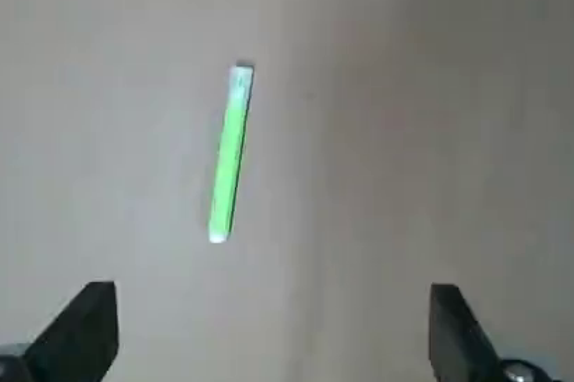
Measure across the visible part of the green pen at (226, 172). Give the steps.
Real size ≈ 13.5 cm
Edge pixels: (217, 241), (242, 64)
Size in pixels = √((242 - 217)² + (241 - 64)²) = 179 px
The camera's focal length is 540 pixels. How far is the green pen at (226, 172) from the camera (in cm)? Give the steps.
Distance from the camera = focal length × real size / size in pixels = 540 × 13.5 / 179 = 40.7 cm
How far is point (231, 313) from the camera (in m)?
0.42
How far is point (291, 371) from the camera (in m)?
0.43
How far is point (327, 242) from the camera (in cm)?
41.0
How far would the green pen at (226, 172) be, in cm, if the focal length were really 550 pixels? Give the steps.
Distance from the camera = focal length × real size / size in pixels = 550 × 13.5 / 179 = 41.5 cm
